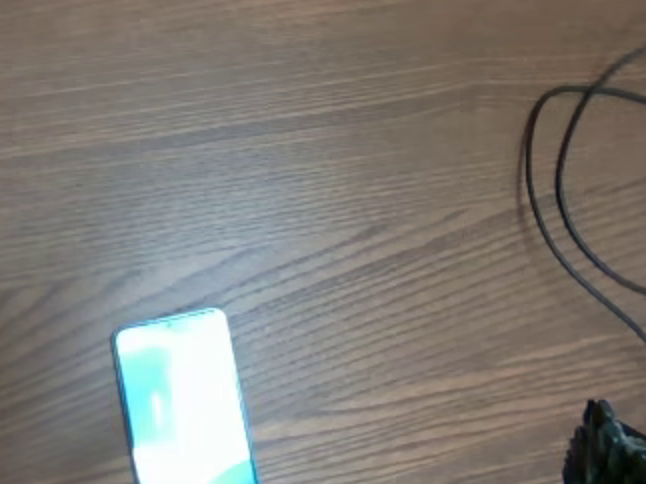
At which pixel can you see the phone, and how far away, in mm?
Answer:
x=191, y=441, 421 mm
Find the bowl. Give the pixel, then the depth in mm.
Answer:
I can't answer that: there isn't a bowl in the photo.
